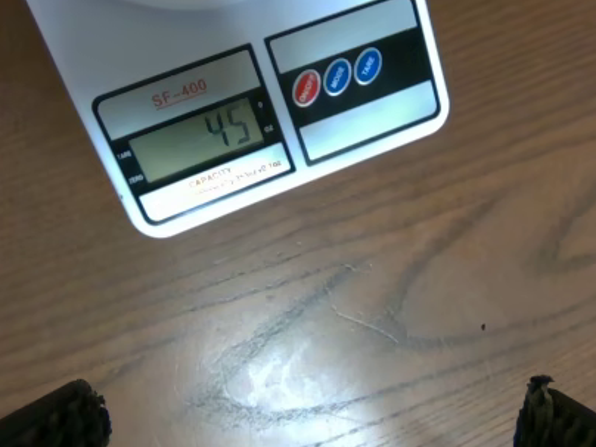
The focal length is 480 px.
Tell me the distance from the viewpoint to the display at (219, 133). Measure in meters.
0.198 meters

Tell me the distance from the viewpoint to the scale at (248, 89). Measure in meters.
0.197 meters

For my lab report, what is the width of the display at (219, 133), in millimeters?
19 millimeters

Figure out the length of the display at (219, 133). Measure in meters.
0.050 meters

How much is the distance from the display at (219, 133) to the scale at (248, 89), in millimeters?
22 millimeters

